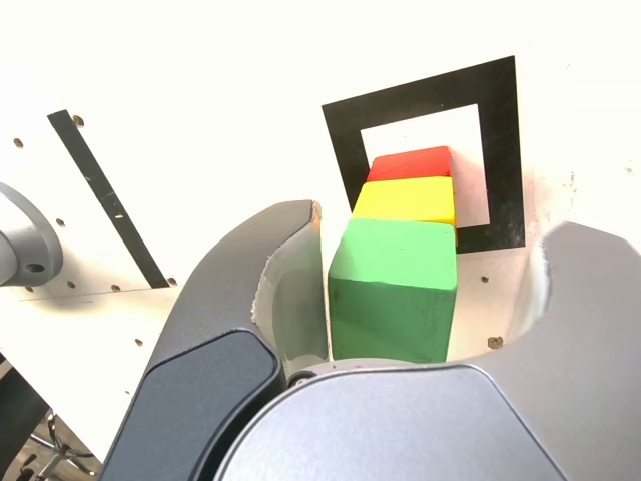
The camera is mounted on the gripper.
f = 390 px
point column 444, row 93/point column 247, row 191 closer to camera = Point column 444, row 93.
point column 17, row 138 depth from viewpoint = 28.5 cm.
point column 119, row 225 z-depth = 30.4 cm.
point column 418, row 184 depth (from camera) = 17.3 cm.
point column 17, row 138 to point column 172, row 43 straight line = 15.8 cm.
